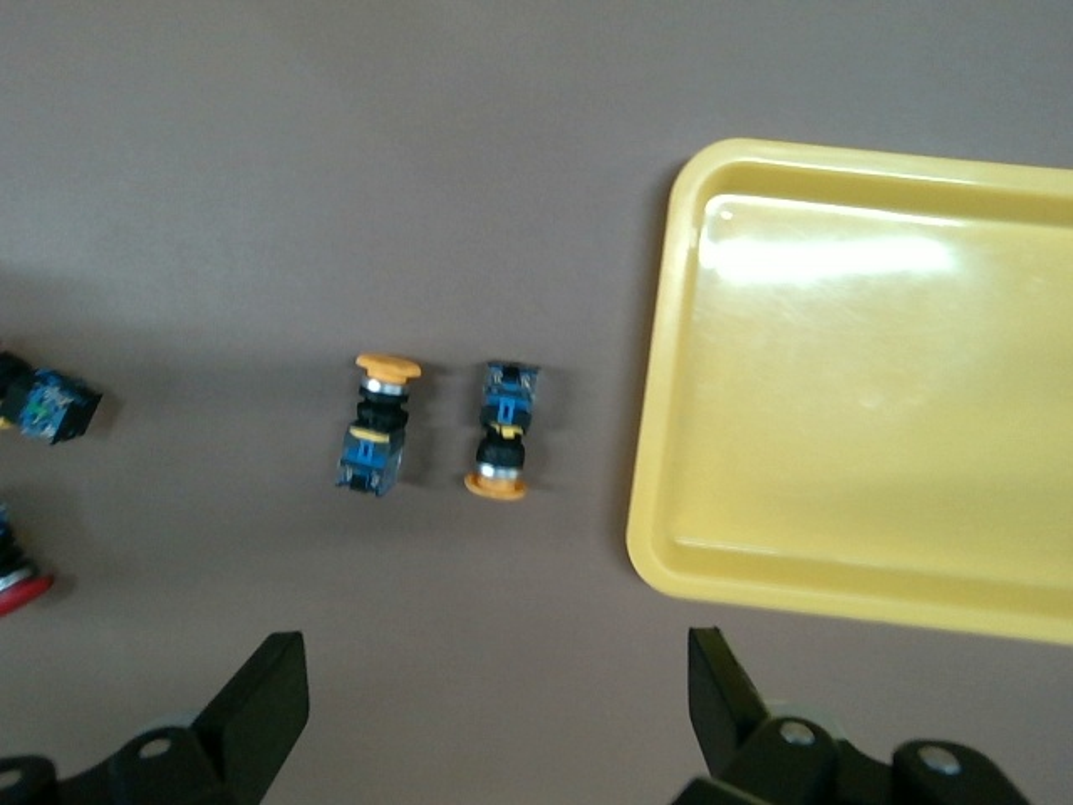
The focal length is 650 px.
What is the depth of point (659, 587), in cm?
38.7
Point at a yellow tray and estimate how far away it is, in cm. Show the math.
Pixel: (855, 451)
Edges: (847, 615), (892, 155)
Size in the image = sqrt((892 - 847)^2 + (615 - 155)^2) = 462 px
Real size: about 26.2 cm
Distance = focal length * real size / size in the image = 650 * 26.2 / 462 = 36.9 cm
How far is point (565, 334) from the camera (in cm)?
39.7
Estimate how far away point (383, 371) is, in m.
0.373
